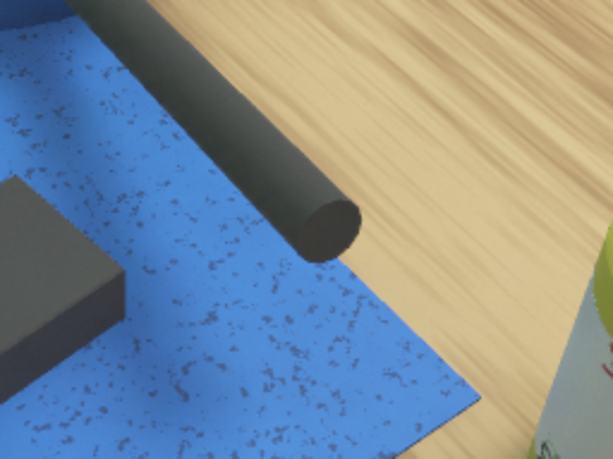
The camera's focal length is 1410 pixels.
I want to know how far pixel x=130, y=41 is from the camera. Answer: About 0.473 metres
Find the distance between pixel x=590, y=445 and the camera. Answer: About 0.387 metres
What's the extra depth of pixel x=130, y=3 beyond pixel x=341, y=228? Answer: About 0.079 metres
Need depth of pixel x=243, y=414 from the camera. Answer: About 0.439 metres
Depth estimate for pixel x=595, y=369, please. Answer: About 0.373 metres
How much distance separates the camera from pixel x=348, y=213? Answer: About 0.404 metres
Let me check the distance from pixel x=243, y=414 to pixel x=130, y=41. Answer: About 0.131 metres
